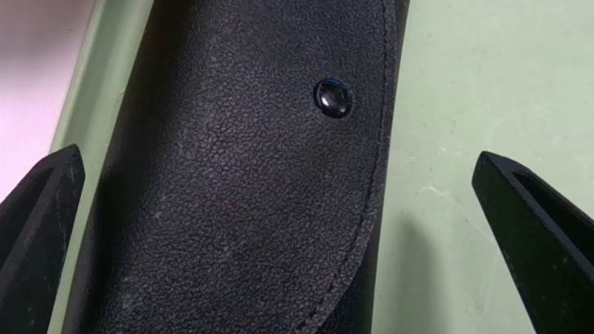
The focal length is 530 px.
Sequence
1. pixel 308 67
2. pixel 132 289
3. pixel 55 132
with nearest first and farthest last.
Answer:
1. pixel 132 289
2. pixel 308 67
3. pixel 55 132

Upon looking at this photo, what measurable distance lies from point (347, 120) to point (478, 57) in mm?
68

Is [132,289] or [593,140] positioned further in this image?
[593,140]

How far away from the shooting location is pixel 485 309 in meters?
0.145

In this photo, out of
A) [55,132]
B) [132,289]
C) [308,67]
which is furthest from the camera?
[55,132]

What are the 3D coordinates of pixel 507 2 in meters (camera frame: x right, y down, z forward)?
(0.067, -0.053, 0.178)

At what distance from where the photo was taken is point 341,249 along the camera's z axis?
0.114 m

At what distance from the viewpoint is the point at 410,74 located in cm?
16.7

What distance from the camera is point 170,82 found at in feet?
0.399

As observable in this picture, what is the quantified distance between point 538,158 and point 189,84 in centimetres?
10.4

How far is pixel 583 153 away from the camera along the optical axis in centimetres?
16.2

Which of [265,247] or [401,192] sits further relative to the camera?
[401,192]

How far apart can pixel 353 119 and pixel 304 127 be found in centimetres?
1.2

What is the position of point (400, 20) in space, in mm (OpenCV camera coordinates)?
(30, -44, 163)

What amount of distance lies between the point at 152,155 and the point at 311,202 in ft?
0.121

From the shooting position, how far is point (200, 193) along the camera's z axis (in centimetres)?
11.3

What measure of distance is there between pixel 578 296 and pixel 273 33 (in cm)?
8.4

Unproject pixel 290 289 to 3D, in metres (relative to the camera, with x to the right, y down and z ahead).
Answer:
(-0.002, 0.026, 0.110)

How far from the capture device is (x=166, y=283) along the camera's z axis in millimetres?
106

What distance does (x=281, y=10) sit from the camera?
132 millimetres

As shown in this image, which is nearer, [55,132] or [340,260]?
[340,260]

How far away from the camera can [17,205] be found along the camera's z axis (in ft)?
0.302
